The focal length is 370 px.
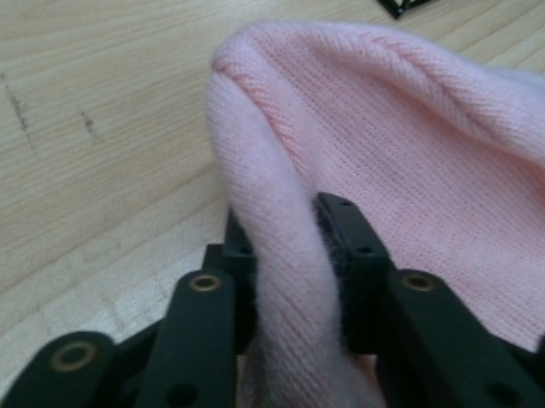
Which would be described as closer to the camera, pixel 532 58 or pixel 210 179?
pixel 210 179

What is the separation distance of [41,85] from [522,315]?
0.181 m

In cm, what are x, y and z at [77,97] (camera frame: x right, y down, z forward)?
(-7.6, -4.2, 14.0)

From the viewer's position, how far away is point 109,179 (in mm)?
130

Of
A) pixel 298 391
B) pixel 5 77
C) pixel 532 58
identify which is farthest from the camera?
pixel 532 58

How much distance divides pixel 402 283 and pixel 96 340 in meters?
0.056

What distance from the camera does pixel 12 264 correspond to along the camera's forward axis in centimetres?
11.6

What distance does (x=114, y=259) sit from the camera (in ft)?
0.394

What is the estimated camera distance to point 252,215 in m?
0.082

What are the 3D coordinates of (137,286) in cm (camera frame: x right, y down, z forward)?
(-4.4, 2.7, 11.8)

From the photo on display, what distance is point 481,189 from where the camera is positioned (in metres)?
0.119

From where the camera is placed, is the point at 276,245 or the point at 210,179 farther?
the point at 210,179

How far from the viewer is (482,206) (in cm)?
12.0

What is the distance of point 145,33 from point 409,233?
0.133 metres

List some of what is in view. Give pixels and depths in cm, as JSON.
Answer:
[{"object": "pink knit", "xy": [292, 281], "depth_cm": 7.5}]

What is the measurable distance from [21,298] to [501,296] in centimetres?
14.5

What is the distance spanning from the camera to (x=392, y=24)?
0.173 metres

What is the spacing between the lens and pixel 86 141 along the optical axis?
13.4cm
